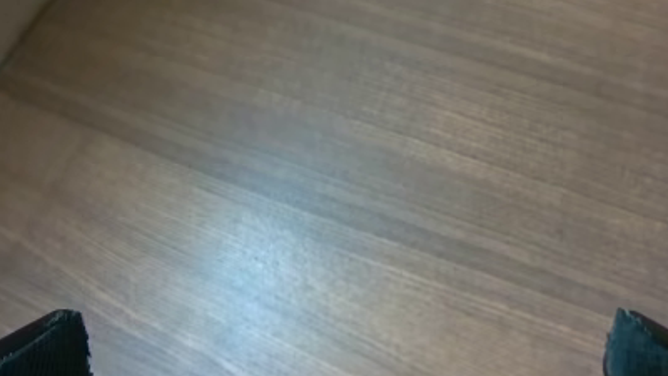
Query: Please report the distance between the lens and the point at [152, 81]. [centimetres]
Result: about 41.0 cm
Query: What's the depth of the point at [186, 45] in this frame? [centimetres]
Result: about 41.6 cm
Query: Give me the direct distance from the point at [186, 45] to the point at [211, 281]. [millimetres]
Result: about 183 mm
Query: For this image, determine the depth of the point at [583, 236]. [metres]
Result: about 0.339 m
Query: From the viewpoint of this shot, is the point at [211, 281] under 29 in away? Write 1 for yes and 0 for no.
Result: 1
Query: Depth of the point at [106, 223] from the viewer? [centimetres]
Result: about 38.0 cm
